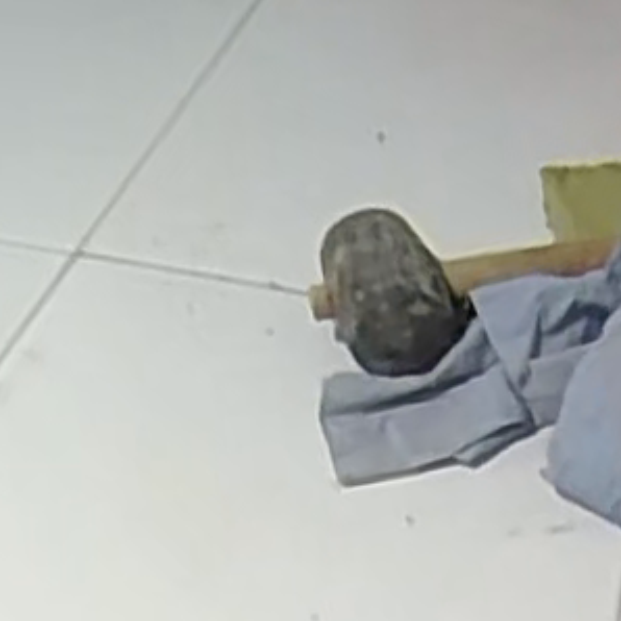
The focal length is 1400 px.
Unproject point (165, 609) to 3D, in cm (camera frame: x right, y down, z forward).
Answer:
(-7.4, 15.5, 73.8)

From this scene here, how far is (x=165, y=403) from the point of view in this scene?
0.87 m

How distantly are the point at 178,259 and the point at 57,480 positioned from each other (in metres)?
0.22

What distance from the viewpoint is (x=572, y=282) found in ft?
2.82

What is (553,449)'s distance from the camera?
2.524ft

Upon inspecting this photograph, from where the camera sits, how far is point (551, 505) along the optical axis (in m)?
0.79

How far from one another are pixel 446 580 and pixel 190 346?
245mm

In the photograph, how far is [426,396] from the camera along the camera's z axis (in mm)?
843

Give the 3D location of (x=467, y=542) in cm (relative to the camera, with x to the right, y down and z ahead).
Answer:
(8.7, 12.8, 77.2)

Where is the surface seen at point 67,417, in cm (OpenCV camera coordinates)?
(-14.4, 6.4, 85.6)

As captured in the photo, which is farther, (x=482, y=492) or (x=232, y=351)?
(x=232, y=351)

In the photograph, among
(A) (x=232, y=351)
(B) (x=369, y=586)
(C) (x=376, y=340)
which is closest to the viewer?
(B) (x=369, y=586)

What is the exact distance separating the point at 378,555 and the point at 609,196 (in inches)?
14.32

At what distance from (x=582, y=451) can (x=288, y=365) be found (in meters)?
0.21

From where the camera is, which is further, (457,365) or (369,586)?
(457,365)

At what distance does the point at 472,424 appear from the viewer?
824 mm

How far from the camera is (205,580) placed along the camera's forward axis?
75.2 centimetres

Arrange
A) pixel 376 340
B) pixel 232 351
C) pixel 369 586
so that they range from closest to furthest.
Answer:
pixel 369 586 → pixel 376 340 → pixel 232 351

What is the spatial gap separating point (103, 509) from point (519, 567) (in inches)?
9.19

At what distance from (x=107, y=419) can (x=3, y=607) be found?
15.3cm

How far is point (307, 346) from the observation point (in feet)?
2.94

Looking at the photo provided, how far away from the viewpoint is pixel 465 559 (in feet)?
2.51

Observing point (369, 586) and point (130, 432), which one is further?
point (130, 432)
